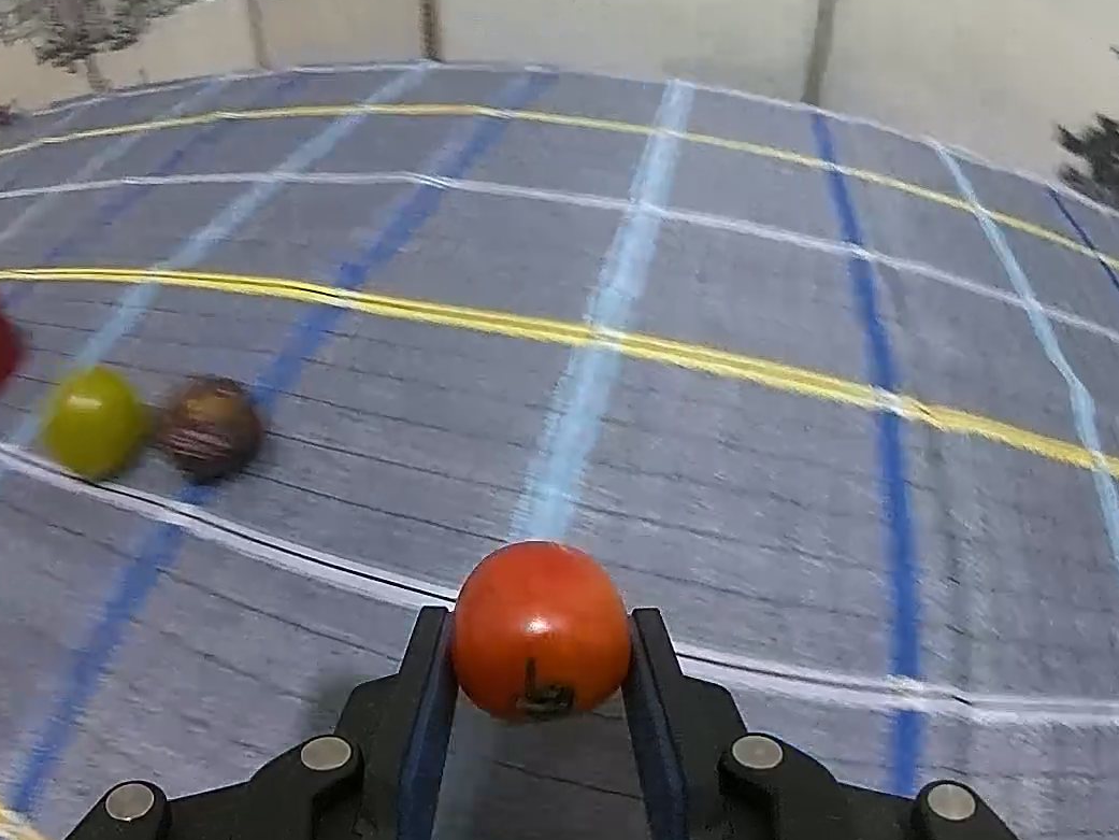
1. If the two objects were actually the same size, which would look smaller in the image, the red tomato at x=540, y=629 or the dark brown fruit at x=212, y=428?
the dark brown fruit
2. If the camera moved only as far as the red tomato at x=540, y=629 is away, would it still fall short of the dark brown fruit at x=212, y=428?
yes
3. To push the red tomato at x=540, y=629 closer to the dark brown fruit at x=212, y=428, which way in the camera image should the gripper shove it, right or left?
left
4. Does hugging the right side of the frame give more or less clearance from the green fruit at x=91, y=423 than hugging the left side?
more
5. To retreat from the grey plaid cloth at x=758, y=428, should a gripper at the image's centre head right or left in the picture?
left
